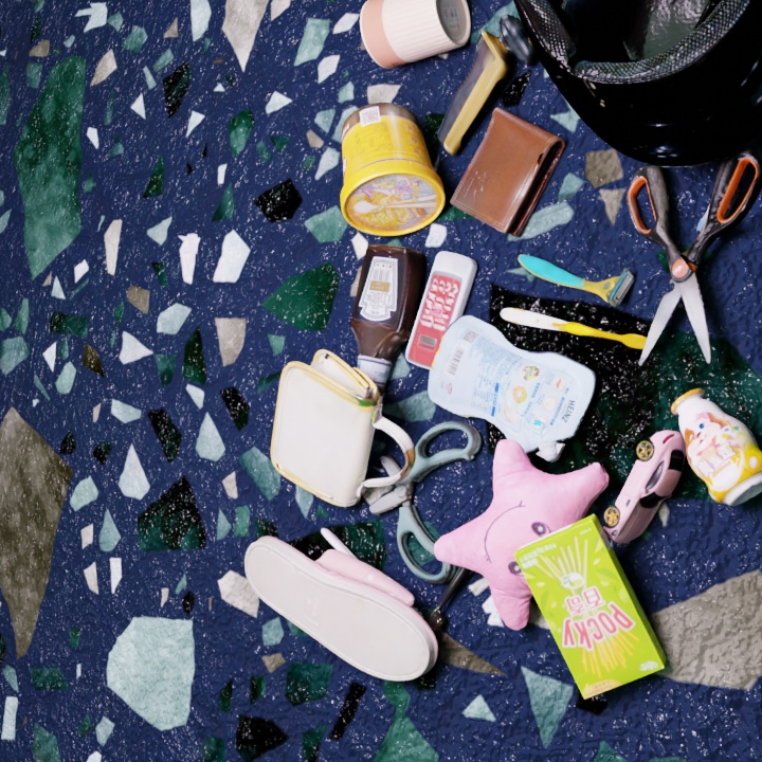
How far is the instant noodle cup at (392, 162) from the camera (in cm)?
112.6
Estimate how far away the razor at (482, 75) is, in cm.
110.6
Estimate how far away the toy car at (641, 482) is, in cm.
92.6
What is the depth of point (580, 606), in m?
0.905
